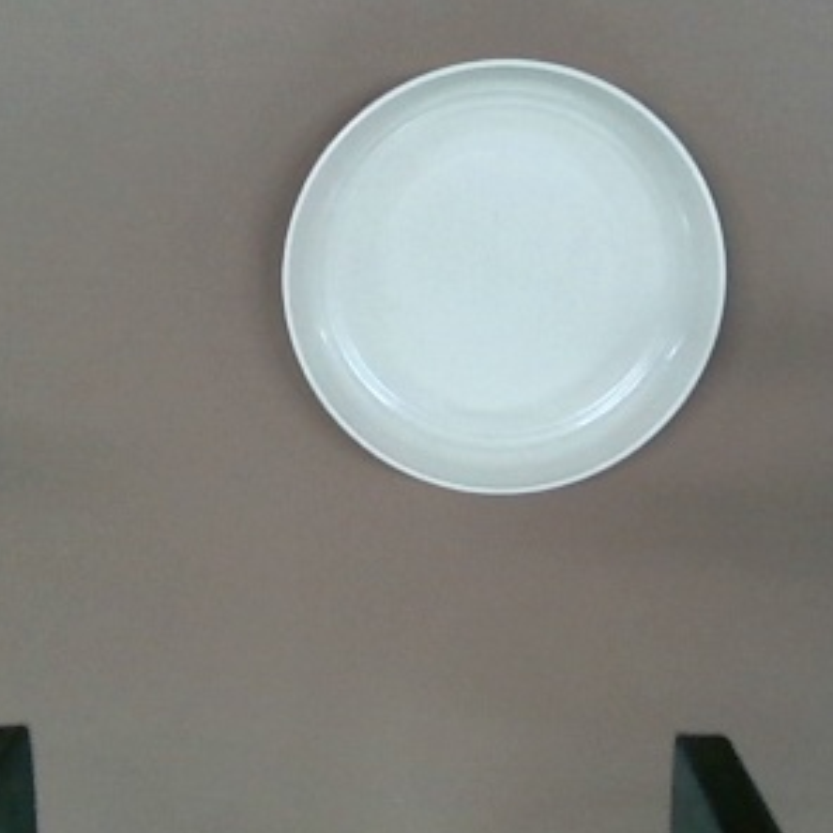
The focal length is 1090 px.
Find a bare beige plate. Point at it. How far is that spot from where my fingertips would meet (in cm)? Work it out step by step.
Where the fingertips would meet: at (363, 758), depth ≈ 16.4 cm
Bare beige plate: at (507, 274), depth ≈ 50.9 cm
Forward = object depth - fingertip depth = 50.9 - 16.4 = 34.5 cm
Right of the fingertips ≈ 4.5 cm
Down from the fingertips ≈ -10.0 cm
Straight-line distance = √(forward² + right² + down²) = √(34.5² + 4.5² + (-10.0)²) = 36.2 cm
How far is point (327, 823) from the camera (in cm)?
60.0
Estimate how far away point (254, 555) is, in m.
0.556
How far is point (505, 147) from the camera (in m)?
0.491
